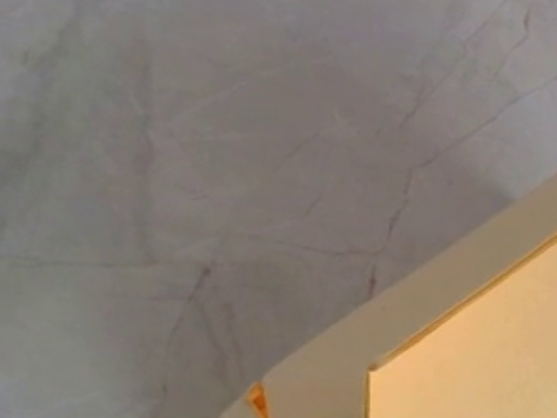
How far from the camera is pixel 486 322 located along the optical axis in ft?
0.43

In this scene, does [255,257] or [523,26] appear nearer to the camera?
[255,257]

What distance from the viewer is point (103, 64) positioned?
0.24 metres

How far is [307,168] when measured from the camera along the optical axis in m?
0.25

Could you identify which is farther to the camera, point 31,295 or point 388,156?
point 388,156

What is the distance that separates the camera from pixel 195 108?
246 mm

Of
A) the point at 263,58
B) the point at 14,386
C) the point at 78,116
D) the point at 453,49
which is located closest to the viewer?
the point at 14,386

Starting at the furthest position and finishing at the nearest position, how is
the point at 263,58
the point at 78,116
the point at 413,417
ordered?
the point at 263,58 → the point at 78,116 → the point at 413,417

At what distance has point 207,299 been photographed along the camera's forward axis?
22.7cm

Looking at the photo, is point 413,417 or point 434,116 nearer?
point 413,417

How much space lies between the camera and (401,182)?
26.0 cm

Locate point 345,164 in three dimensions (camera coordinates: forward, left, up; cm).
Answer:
(25.6, -2.3, 1.5)

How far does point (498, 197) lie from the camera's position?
271 mm

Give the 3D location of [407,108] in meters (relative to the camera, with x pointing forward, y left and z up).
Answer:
(0.271, -0.047, 0.036)

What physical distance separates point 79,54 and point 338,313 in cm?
11.3

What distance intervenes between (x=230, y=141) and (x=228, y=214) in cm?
2.5

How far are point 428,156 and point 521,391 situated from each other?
0.14 metres

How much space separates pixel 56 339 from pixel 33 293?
1.4cm

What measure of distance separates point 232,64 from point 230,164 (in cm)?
3.6

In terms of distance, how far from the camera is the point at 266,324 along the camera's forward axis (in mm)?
229

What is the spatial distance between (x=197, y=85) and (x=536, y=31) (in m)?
0.15

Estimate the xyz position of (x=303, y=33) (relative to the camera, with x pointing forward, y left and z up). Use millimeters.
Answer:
(268, -9, 62)

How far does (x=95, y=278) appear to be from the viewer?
219 mm
